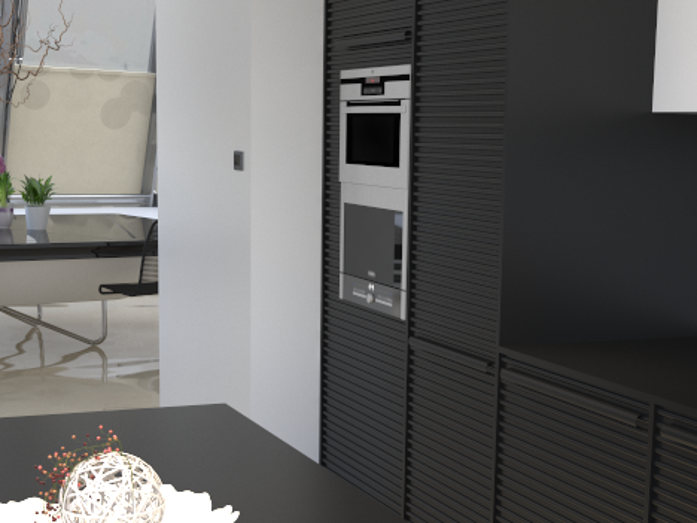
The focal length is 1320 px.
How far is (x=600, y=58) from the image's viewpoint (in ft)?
12.2

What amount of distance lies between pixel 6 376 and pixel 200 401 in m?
2.55

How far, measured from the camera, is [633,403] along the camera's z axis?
121 inches

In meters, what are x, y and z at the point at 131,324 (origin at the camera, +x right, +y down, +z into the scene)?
(-1.60, 0.47, 9.99)

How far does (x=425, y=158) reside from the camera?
4161 millimetres

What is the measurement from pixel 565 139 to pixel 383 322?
1071 mm

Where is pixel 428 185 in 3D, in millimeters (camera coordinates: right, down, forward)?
(248, -234, 4123)

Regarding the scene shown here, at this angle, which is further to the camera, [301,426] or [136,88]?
[136,88]

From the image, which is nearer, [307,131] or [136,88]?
[307,131]

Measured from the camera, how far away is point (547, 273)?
12.2 feet

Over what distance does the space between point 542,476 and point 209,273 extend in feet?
7.55

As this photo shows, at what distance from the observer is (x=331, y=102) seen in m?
4.90

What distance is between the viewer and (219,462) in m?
2.33

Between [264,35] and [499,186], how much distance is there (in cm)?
146

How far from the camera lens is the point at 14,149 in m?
11.6

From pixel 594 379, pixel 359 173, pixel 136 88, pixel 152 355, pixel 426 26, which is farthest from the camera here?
pixel 136 88

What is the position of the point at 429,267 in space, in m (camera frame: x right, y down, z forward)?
(0.25, 0.02, 4.13)

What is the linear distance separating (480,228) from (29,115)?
8399 mm

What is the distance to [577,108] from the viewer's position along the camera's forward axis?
372cm

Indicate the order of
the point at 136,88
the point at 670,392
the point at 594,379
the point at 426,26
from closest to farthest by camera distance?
the point at 670,392, the point at 594,379, the point at 426,26, the point at 136,88

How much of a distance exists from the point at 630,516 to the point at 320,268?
2.14 metres

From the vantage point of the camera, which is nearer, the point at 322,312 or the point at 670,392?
the point at 670,392

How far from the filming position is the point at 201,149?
18.0 ft
